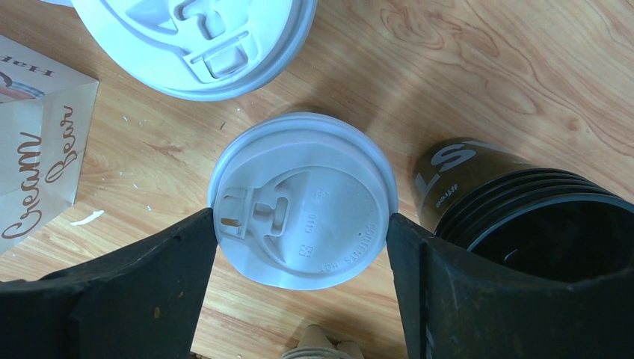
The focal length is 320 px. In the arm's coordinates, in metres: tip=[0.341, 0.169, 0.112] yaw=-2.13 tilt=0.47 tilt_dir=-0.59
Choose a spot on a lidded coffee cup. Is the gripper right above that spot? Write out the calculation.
Lidded coffee cup: pixel (303, 196)
Where the gripper would land: (301, 216)
Offset right in the picture ~ 0.001 m
Offset up in the picture ~ 0.015 m
Picture right, in the arm's axes = (cos(yaw), sin(yaw)) = (cos(-2.13), sin(-2.13)) = (-0.531, -0.848)
Picture up, in the arm's axes = (-sin(yaw), cos(yaw)) = (0.848, -0.531)
Move = offset right * picture right + offset up * picture up = 0.001 * (-0.531, -0.848) + 0.015 * (0.848, -0.531) = (0.012, -0.009) m
Goal = tip + move = (0.341, 0.169) + (0.012, -0.009) = (0.353, 0.160) m
Length of the move = sqrt(0.012**2 + (-0.009)**2) = 0.015 m
Lined up (within 0.02 m)? 0.015 < 0.02, so yes
